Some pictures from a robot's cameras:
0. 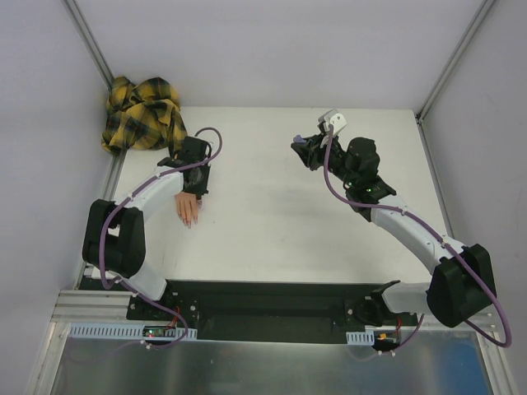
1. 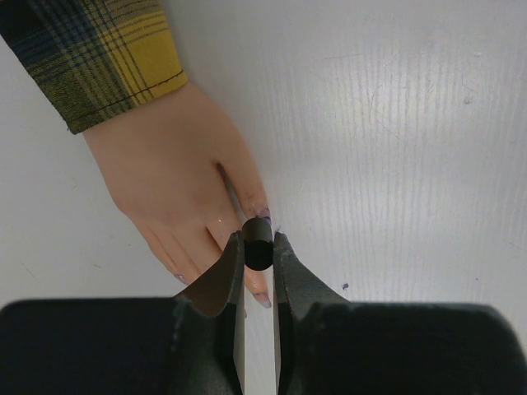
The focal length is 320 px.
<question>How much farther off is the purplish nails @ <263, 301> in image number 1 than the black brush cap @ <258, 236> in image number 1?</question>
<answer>8.3 cm</answer>
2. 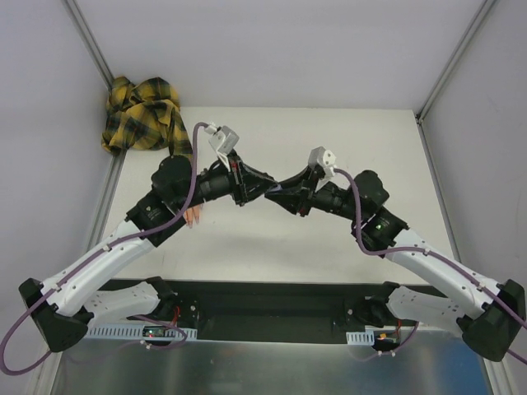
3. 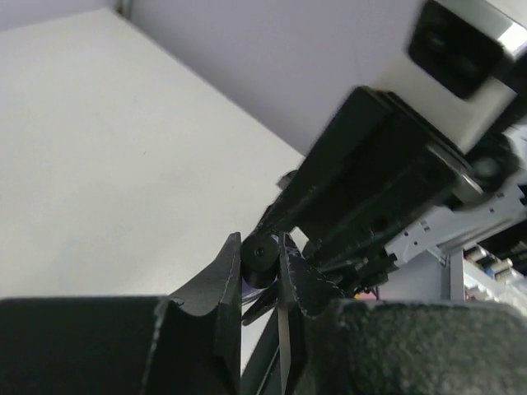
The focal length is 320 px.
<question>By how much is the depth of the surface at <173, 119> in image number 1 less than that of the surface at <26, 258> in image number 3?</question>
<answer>25.1 cm</answer>
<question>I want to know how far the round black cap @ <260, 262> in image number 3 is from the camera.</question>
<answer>12.3 cm</answer>
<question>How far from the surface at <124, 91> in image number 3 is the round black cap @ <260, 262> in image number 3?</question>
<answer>63.1 cm</answer>
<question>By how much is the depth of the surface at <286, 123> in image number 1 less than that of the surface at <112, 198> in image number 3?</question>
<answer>32.3 cm</answer>
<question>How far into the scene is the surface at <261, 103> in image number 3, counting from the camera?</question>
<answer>81.1 cm</answer>
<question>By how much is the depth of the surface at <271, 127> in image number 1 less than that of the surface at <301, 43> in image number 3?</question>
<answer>49.6 cm</answer>
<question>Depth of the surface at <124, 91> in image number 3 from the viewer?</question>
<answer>63.5 cm</answer>
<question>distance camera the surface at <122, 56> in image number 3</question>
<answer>68.3 cm</answer>
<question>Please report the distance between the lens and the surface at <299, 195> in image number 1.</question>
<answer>20.3 cm</answer>
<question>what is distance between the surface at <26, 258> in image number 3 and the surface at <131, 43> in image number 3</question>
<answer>52.7 cm</answer>
